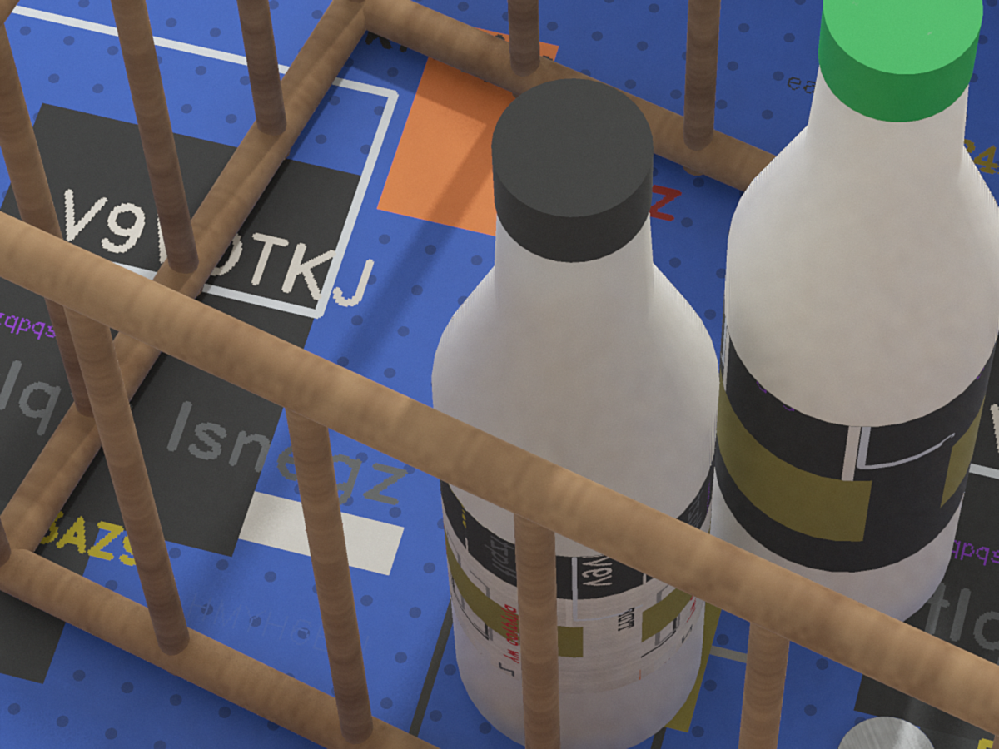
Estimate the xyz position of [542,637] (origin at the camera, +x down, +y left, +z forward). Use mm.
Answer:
(53, -9, 714)

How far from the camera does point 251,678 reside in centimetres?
83.6

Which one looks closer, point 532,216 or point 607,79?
point 532,216

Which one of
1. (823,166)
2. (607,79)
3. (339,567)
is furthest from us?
(607,79)

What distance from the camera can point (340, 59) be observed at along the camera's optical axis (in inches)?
36.26

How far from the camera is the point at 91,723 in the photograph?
0.85 m

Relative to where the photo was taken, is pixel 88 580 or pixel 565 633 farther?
pixel 88 580

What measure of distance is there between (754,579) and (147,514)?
17.9 centimetres

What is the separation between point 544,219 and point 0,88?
148 millimetres

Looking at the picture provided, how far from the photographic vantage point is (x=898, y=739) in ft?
2.75

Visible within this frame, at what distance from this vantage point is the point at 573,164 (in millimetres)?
647

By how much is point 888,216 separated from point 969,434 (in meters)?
0.10

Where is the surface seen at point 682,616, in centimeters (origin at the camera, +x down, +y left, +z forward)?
(5.5, -4.1, 79.2)

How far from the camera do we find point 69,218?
0.91m

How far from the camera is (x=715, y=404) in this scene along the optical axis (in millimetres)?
726

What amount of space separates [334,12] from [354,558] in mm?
153

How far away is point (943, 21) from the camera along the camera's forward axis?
659mm
